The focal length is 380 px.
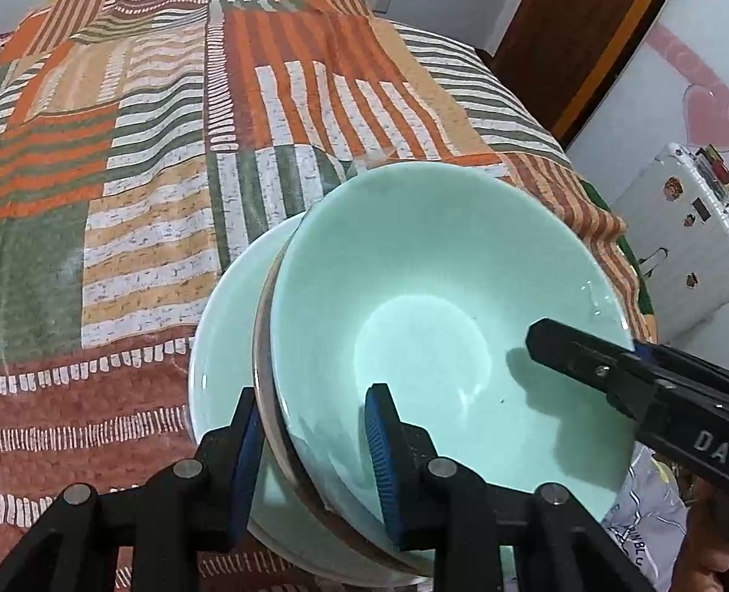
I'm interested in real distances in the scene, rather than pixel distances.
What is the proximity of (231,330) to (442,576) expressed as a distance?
0.118m

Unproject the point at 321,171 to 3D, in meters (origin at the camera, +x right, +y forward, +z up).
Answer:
(-0.024, 0.219, 0.075)

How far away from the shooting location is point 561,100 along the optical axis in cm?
163.3

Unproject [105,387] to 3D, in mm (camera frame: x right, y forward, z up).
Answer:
(-123, 147, -45)

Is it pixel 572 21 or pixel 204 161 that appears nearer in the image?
pixel 204 161

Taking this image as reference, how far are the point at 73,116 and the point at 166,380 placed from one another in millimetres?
240

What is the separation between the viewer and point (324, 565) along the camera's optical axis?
0.122m

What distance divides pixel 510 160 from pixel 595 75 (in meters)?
1.151

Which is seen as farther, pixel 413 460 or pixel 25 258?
pixel 25 258

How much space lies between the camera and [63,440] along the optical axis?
130 millimetres

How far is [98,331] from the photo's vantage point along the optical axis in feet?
0.515

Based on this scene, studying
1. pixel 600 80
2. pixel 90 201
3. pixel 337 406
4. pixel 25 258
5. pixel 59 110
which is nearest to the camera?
pixel 337 406

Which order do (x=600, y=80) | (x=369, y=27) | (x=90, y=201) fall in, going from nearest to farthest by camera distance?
(x=90, y=201)
(x=369, y=27)
(x=600, y=80)

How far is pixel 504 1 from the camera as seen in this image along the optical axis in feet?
5.346

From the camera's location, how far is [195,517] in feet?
0.199

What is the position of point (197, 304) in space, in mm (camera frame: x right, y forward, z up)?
(-82, 174, -4)

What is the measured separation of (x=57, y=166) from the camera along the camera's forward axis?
19.1 cm

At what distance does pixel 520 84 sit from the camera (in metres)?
1.839

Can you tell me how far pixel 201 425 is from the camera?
0.123 metres

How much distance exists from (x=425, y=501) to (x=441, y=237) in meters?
0.108

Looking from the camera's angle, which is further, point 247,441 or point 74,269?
point 74,269

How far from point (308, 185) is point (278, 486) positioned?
0.161 meters

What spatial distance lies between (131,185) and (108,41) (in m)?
0.305
